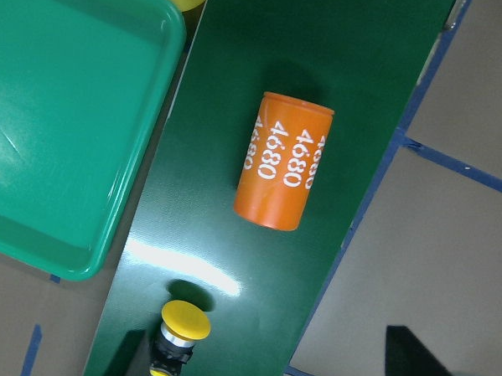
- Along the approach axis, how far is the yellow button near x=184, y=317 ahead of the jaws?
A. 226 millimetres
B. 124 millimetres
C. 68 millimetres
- B
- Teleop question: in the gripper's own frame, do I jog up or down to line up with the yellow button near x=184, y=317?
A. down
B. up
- A
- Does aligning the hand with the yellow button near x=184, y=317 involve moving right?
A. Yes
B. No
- B
